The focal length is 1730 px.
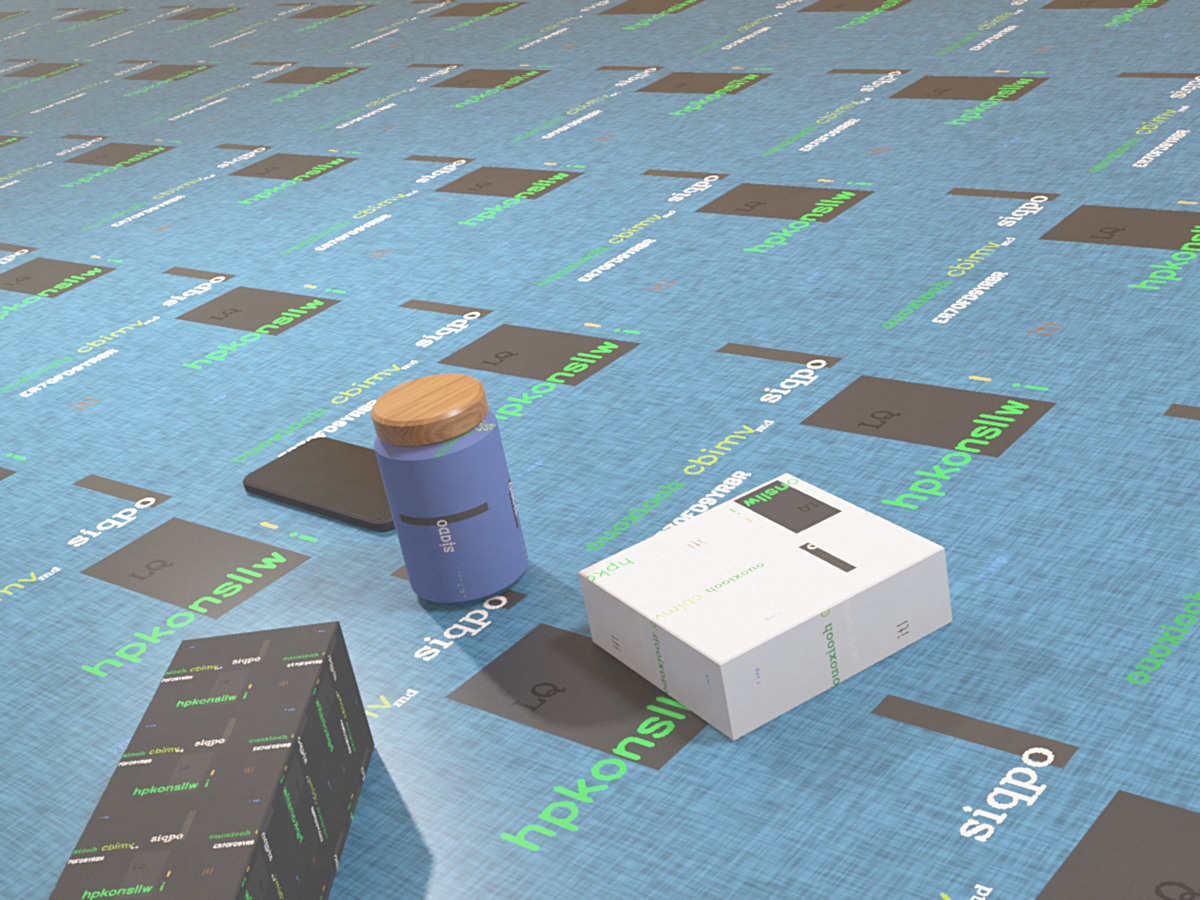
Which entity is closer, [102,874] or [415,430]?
[102,874]

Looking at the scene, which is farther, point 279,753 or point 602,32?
point 602,32

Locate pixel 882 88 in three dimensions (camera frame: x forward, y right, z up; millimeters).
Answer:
(1671, 273, 349)

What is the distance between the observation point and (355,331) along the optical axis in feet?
4.346

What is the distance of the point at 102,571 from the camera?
1030mm

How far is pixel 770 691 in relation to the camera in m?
0.765

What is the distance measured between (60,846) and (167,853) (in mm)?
165

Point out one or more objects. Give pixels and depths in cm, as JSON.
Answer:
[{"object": "box", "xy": [766, 601], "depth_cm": 78.3}, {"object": "jar", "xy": [449, 489], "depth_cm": 87.9}]

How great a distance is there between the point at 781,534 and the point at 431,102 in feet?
4.054

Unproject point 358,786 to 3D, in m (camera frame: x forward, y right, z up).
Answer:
(0.776, -0.108, -0.151)

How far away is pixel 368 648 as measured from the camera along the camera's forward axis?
2.928 ft

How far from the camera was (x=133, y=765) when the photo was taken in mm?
703

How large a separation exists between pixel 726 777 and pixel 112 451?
0.616m

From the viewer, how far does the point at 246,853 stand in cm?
63.6

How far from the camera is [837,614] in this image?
2.539 ft

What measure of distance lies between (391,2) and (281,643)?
1.973 meters

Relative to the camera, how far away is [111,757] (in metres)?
0.843

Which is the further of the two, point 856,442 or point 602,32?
point 602,32
